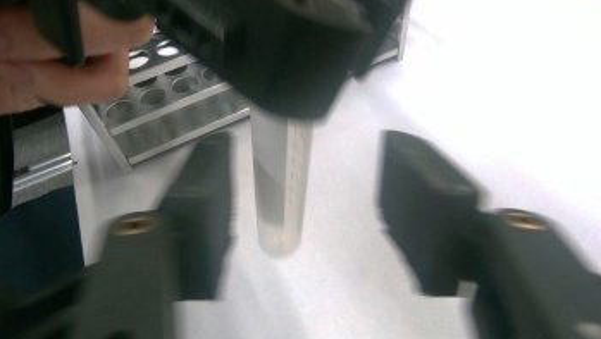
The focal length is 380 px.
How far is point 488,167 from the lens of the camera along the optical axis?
0.243 meters

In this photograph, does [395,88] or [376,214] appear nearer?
[376,214]

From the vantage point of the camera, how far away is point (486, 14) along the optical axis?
1.172 feet

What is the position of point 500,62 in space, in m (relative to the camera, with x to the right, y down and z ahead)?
(0.161, -0.087, 0.310)

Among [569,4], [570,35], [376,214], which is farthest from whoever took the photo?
[569,4]

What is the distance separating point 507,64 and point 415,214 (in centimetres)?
27.9

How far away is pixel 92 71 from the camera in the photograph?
142 mm

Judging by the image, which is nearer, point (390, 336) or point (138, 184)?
point (390, 336)

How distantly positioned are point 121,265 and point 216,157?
0.125ft

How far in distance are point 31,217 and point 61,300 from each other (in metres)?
0.287

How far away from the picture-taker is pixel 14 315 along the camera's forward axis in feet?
0.192

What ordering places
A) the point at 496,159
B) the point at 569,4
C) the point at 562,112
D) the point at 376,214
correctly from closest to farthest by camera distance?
1. the point at 376,214
2. the point at 496,159
3. the point at 562,112
4. the point at 569,4

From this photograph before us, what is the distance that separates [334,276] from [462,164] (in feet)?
0.371

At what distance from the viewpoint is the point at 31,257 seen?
261 millimetres

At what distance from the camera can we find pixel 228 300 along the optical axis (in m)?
0.199

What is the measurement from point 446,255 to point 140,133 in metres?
0.245

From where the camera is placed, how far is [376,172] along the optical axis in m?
0.247

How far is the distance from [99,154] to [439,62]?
284 millimetres

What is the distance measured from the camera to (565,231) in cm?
21.1

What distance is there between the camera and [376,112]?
0.283 metres

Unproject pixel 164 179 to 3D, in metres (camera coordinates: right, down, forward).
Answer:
(-0.095, 0.007, 0.256)

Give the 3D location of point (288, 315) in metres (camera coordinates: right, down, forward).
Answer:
(-0.006, 0.075, 0.192)

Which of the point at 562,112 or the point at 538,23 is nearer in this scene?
the point at 562,112
